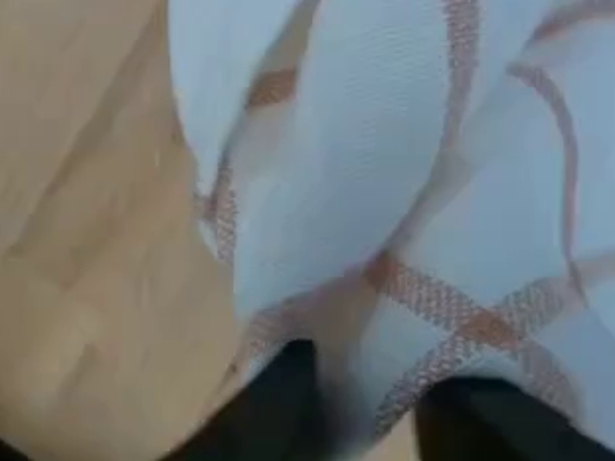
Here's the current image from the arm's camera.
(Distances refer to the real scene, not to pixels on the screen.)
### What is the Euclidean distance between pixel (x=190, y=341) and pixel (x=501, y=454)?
185 mm

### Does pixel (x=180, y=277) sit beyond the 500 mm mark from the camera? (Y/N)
N

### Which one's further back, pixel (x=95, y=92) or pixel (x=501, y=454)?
Pixel (x=95, y=92)

